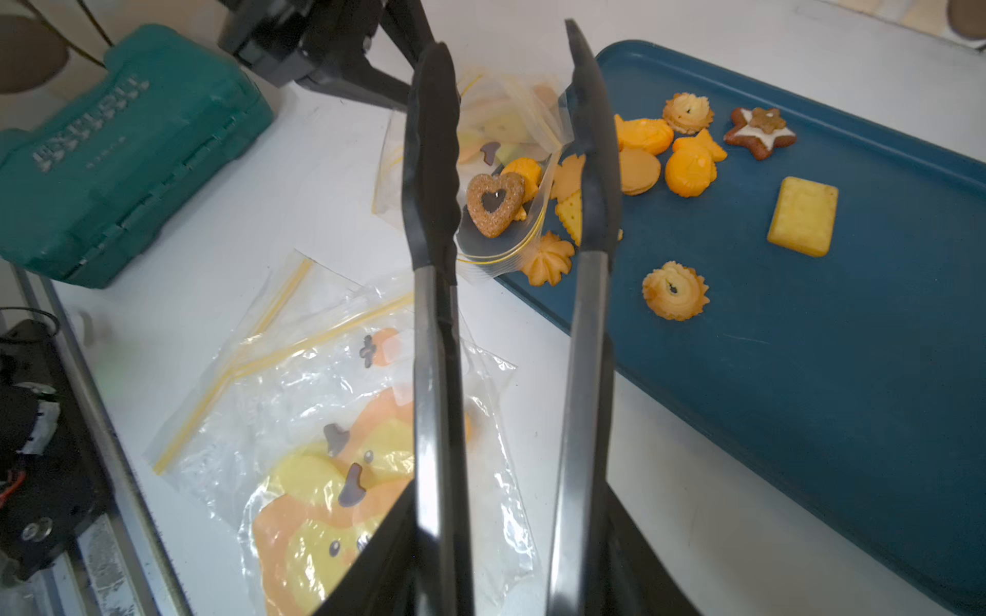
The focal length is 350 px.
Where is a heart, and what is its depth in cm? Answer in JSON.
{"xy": [484, 191], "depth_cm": 26.0}
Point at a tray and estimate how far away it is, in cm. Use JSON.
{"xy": [827, 368], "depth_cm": 21.7}
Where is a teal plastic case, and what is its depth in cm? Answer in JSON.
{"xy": [100, 174], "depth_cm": 30.9}
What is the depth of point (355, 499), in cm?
21.9
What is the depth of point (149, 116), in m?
0.330
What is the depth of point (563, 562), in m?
0.064
